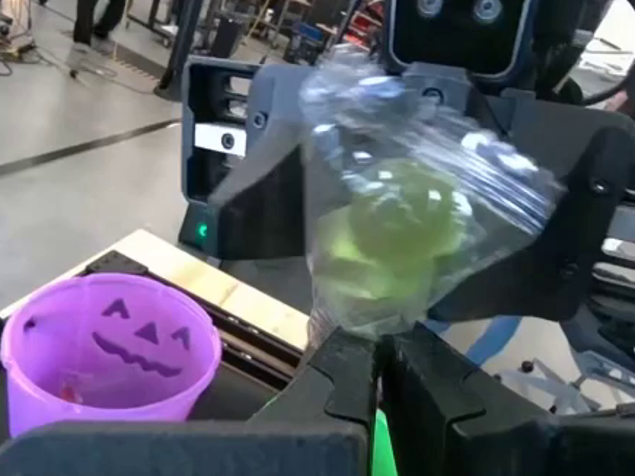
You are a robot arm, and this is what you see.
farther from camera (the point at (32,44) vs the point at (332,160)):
the point at (32,44)
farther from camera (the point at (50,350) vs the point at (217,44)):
the point at (217,44)
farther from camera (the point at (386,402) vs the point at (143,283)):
the point at (143,283)
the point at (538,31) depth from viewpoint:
15.1 cm
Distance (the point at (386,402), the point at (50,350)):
47.7 cm
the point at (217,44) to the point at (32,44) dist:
186.7 cm
